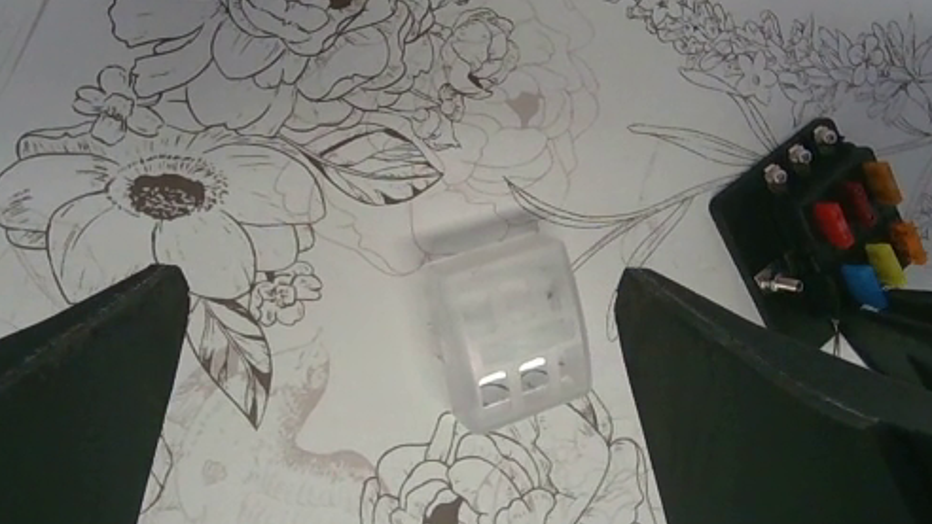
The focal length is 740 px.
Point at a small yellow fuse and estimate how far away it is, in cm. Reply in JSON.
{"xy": [881, 254], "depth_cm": 29.2}
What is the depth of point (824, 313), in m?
0.30
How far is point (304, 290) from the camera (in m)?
0.25
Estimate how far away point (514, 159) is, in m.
0.27
